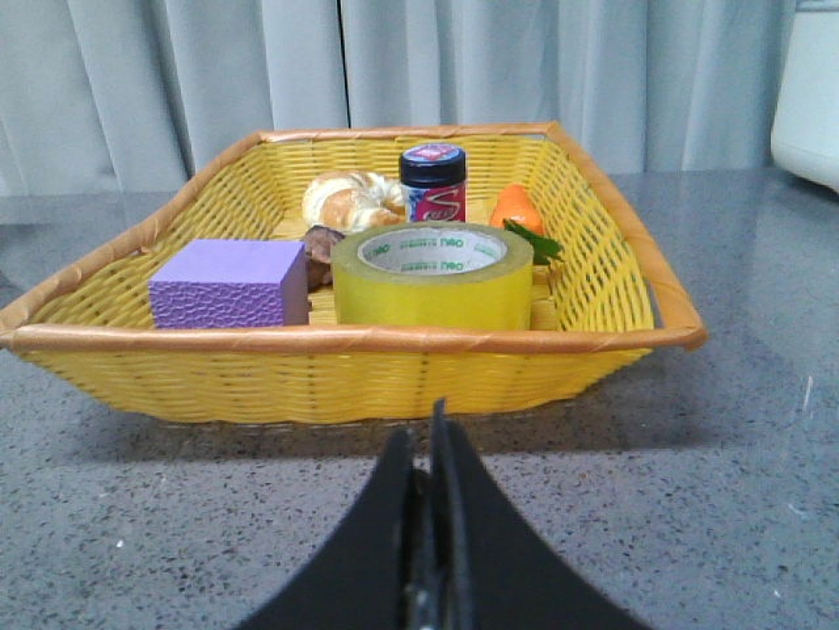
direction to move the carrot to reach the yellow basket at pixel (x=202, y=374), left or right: left
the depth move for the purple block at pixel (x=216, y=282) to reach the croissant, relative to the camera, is farther
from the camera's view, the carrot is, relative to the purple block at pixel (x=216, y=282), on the right.
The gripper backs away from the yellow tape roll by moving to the left.
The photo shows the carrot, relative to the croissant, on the right.
